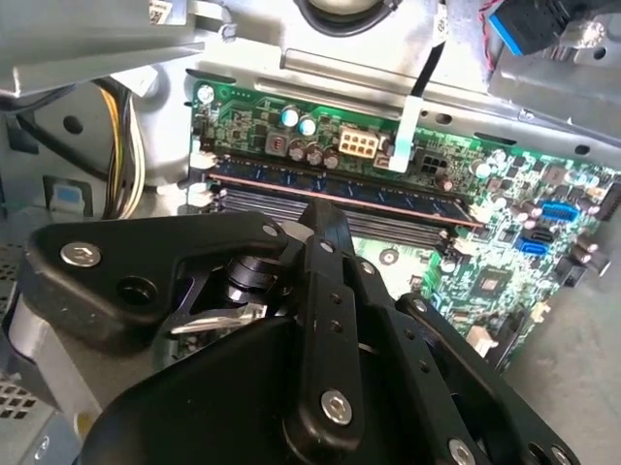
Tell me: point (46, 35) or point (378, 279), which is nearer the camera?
point (46, 35)

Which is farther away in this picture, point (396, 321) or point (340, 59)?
point (340, 59)

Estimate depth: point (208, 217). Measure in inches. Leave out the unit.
4.0

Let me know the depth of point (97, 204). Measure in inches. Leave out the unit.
8.9

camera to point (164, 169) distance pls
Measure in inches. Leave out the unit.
8.5

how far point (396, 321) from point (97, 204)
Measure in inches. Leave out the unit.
7.9

